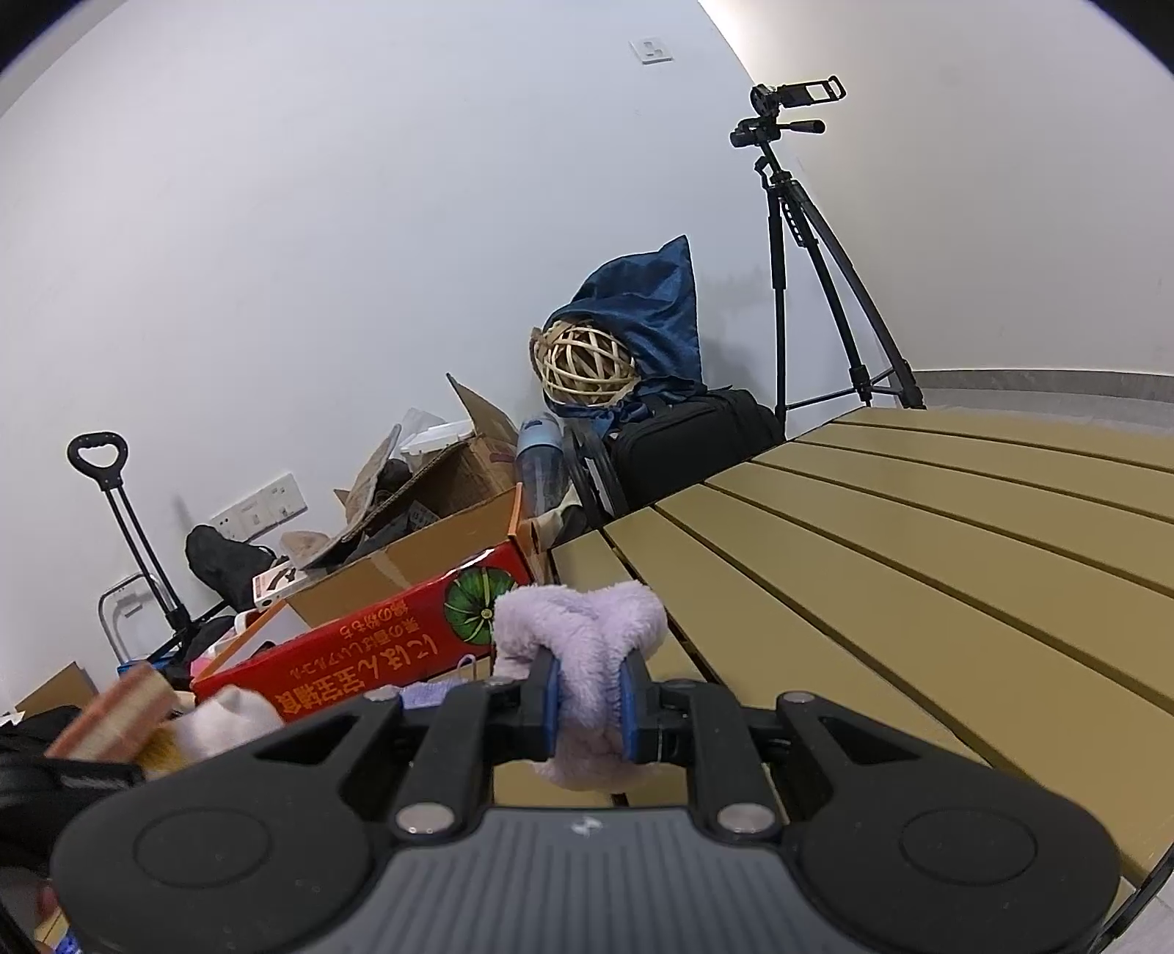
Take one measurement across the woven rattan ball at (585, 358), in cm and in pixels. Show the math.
Real span: about 14.8 cm
Edges: (581, 406), (588, 324)
Span in the image = sqrt((588 - 581)^2 + (406 - 324)^2) = 82 px
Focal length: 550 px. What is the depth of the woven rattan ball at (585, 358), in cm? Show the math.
Distance from the camera = focal length * real span / span in the image = 550 * 14.8 / 82 = 99.3 cm
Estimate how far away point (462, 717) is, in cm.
8.0
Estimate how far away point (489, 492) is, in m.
0.71
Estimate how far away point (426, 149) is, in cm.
94.5
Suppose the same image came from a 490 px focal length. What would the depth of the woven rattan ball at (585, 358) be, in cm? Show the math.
Distance from the camera = focal length * real span / span in the image = 490 * 14.8 / 82 = 88.4 cm
